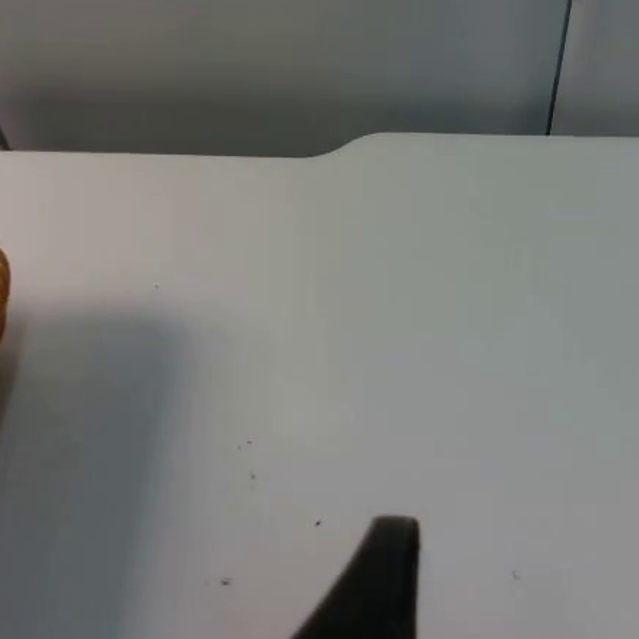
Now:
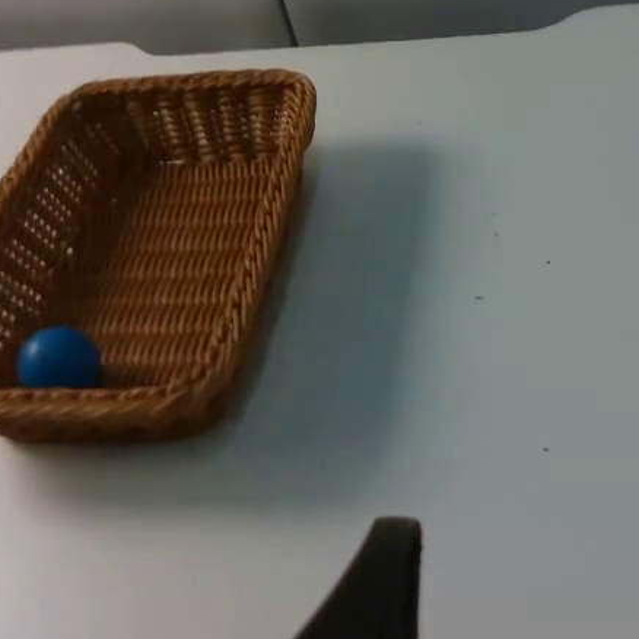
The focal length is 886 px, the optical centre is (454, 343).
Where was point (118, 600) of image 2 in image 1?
out of view
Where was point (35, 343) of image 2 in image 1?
out of view
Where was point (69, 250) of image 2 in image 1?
out of view
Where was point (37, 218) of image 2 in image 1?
out of view
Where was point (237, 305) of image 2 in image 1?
out of view
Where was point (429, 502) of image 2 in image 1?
out of view
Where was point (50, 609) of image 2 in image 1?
out of view
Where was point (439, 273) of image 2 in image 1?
[179, 537]
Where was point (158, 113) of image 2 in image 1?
out of view
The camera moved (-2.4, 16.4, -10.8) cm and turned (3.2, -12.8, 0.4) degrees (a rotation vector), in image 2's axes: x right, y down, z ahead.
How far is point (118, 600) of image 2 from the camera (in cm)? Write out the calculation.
In image 1: out of view, so can't triangulate
Depth ≈ 43.3 cm
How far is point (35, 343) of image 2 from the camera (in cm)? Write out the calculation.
In image 1: out of view, so can't triangulate
Depth ≈ 51.0 cm
